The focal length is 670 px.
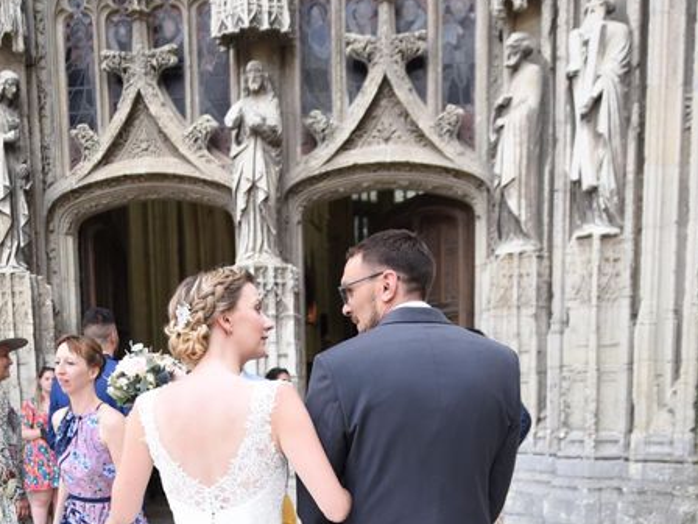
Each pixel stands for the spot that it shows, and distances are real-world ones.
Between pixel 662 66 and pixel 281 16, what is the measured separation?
3.55 m

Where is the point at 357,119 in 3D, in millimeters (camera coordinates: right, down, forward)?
(85, -1534, 7244)

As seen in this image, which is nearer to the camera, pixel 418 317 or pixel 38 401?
pixel 418 317

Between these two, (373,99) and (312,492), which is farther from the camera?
(373,99)

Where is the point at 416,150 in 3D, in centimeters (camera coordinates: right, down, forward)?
(71, -119, 722)

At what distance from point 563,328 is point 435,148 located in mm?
2278

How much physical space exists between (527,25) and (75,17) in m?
5.00

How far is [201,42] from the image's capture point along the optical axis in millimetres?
7544

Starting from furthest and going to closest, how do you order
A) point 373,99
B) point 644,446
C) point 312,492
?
point 373,99
point 644,446
point 312,492

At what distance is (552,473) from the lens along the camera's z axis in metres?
6.16

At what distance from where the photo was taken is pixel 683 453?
568 cm

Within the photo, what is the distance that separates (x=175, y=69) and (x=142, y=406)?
636 cm

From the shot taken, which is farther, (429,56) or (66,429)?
(429,56)

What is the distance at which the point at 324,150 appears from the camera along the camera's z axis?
728 centimetres

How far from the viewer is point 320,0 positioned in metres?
7.42

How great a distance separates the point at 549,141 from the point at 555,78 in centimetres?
58

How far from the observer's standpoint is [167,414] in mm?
1882

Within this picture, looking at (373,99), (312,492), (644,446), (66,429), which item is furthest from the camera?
(373,99)

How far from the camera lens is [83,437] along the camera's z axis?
3087 millimetres

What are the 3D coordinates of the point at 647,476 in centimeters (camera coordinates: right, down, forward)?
(245, 177, 574)

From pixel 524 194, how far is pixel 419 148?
4.28 ft

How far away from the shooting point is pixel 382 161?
7198mm

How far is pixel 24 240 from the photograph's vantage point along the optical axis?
6937mm
